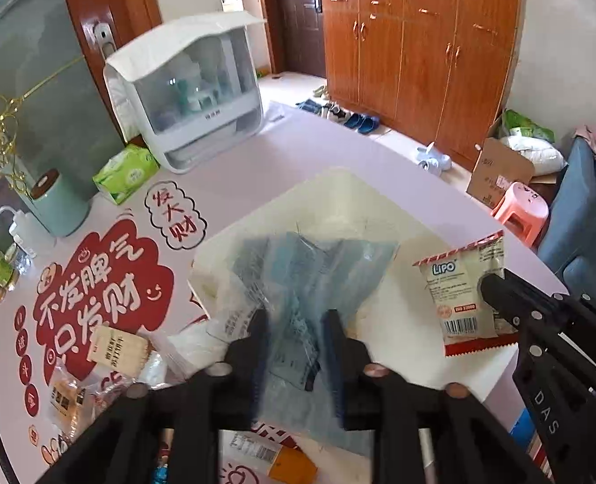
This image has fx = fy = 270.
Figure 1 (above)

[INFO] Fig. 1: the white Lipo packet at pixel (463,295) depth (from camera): 6.0 in
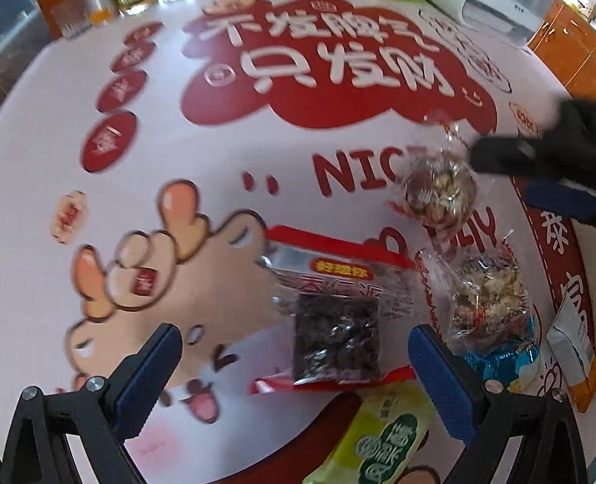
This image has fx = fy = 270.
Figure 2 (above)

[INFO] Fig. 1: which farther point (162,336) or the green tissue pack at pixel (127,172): the green tissue pack at pixel (127,172)
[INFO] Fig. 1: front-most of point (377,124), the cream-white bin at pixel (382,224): the cream-white bin at pixel (382,224)
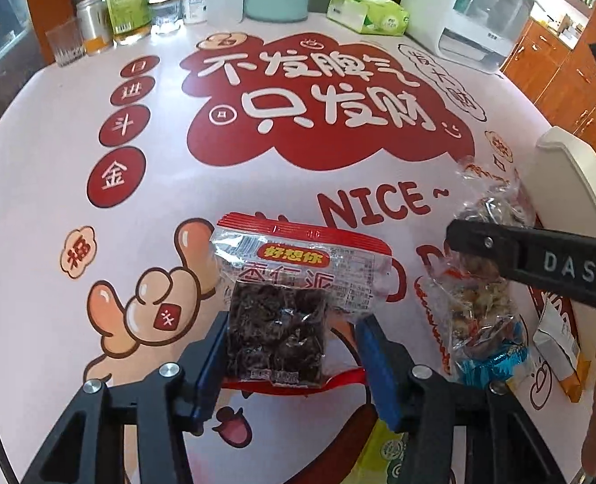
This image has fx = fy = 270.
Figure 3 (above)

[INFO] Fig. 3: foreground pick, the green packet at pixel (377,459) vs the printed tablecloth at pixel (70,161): the green packet
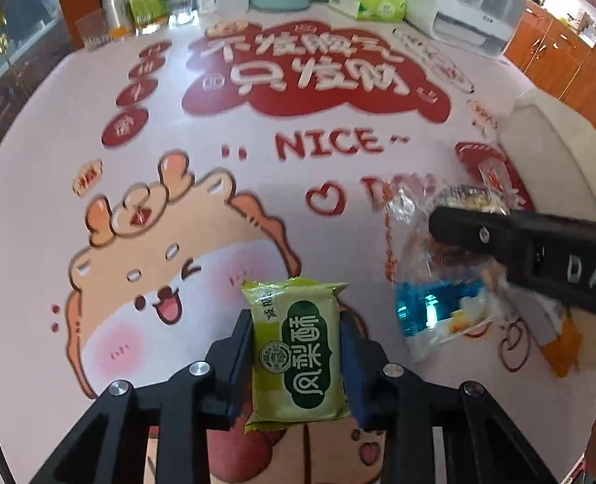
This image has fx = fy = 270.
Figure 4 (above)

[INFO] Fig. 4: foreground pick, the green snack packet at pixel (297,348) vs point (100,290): the green snack packet at pixel (297,348)
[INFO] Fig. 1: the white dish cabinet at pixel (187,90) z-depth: 16.8 in
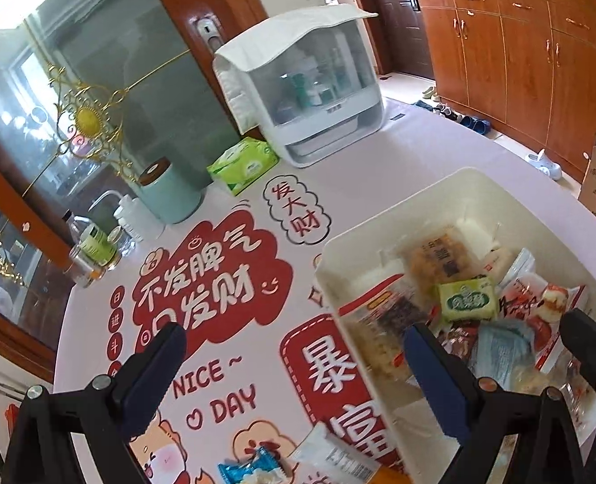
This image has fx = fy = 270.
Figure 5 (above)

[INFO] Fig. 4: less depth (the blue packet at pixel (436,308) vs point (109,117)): the blue packet at pixel (436,308)
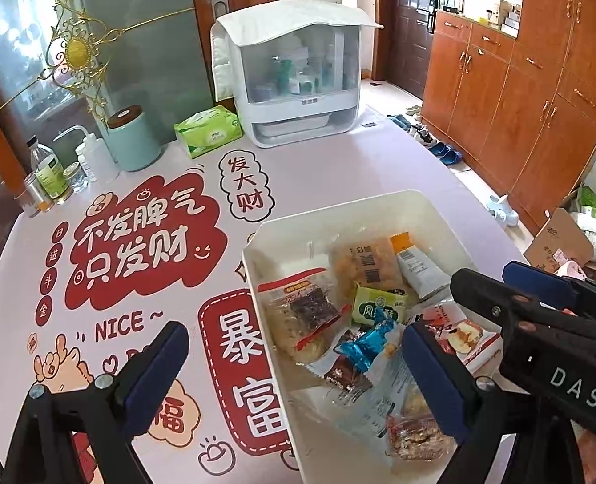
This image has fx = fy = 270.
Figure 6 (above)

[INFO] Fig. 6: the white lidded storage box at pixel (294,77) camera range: 18.0 in
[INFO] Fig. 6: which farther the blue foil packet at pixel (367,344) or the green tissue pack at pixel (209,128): the green tissue pack
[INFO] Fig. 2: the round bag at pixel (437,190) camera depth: 5.3 in
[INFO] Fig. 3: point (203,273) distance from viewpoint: 6.1 in
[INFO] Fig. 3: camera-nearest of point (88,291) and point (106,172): point (88,291)
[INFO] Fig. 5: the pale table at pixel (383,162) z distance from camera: 19.1 in
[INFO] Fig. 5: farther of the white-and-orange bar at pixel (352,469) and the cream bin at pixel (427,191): the cream bin
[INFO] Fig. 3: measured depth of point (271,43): 12.0 in
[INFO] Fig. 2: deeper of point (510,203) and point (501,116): point (501,116)
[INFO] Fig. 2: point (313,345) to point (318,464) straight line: 2.9 in
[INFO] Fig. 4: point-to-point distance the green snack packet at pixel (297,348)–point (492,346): 6.2 in
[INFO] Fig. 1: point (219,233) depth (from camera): 11.8 in
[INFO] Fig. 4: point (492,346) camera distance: 6.1 in
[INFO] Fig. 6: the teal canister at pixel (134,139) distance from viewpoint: 19.4 in
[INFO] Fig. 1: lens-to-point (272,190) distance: 18.5 in
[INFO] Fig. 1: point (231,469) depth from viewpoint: 8.5 in
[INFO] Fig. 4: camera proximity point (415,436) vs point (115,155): point (415,436)
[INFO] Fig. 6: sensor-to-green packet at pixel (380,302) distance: 11.1 in
